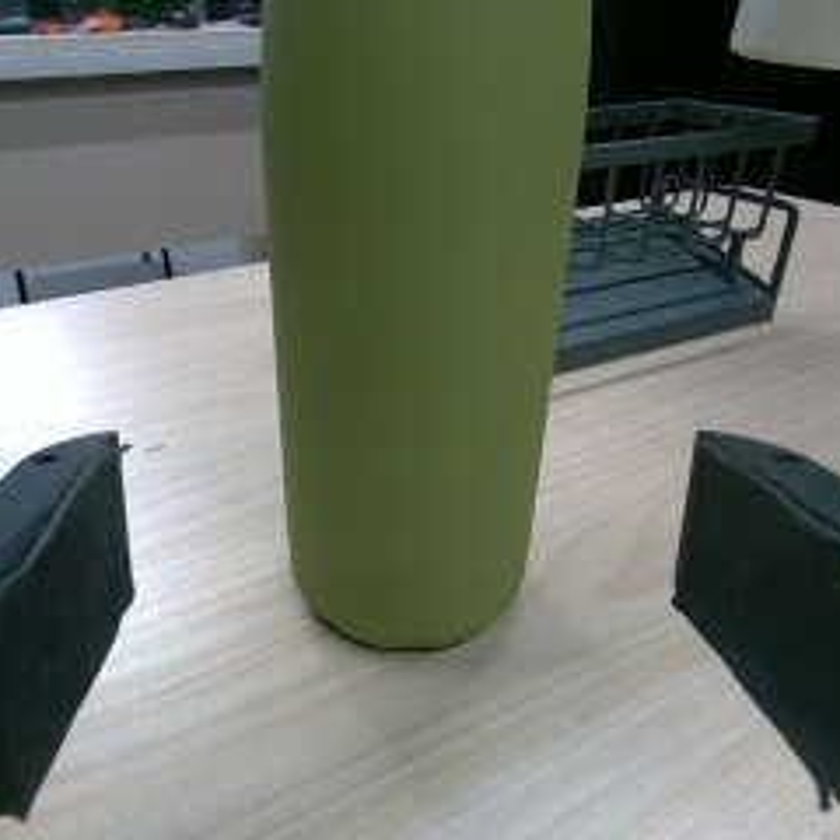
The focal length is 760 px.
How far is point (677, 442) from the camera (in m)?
0.316
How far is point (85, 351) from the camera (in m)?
0.407
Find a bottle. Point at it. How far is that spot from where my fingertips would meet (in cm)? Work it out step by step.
Where the fingertips would meet: pixel (407, 470), depth ≈ 11.4 cm
Bottle: pixel (418, 316), depth ≈ 16.4 cm
Ahead = object depth − fingertip depth = 16.4 − 11.4 = 5.0 cm
Right of the fingertips ≈ 0.7 cm
Down from the fingertips ≈ -3.0 cm
Total distance = √(ahead² + right² + down²) = √(5.0² + 0.7² + (-3.0)²) = 5.9 cm
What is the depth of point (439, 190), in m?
0.150
